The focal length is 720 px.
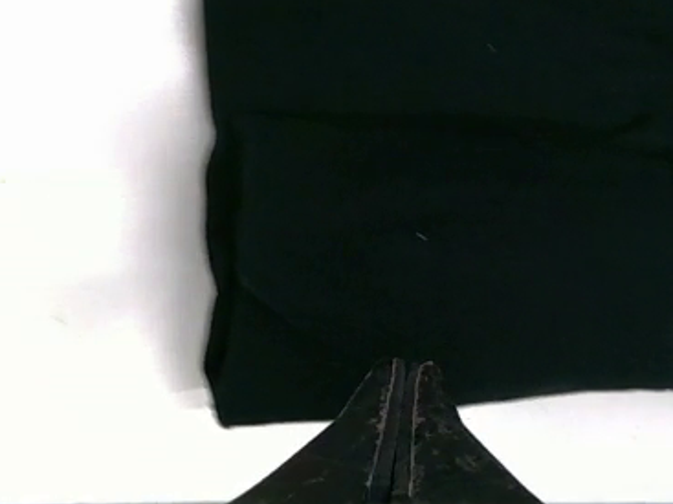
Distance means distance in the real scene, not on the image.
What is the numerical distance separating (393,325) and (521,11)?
116mm

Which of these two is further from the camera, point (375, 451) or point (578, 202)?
point (578, 202)

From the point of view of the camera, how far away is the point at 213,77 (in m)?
0.230

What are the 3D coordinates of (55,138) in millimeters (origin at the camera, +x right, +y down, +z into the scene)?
(-81, -33, 225)

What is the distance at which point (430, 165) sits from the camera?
247 millimetres

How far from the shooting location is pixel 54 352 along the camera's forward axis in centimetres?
23.9

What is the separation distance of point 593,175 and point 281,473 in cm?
21.2

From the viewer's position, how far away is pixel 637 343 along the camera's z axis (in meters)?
0.278

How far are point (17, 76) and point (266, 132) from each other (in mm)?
70

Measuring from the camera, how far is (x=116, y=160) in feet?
0.758

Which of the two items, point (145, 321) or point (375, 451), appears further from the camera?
point (145, 321)

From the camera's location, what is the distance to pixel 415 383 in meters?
0.125

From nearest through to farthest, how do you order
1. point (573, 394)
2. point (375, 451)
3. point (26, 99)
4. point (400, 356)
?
point (375, 451)
point (26, 99)
point (400, 356)
point (573, 394)

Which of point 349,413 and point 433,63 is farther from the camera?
point 433,63

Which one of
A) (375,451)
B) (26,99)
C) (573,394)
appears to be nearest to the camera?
(375,451)

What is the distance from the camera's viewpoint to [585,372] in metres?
0.276

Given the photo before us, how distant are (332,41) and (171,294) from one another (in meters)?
0.097

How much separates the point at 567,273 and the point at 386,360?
0.250 ft

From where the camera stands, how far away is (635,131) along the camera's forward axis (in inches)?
10.61

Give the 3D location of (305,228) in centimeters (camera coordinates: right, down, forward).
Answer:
(-0.9, -0.7, 23.6)

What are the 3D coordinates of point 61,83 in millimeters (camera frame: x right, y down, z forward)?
(-78, -48, 222)

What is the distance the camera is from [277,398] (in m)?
0.249
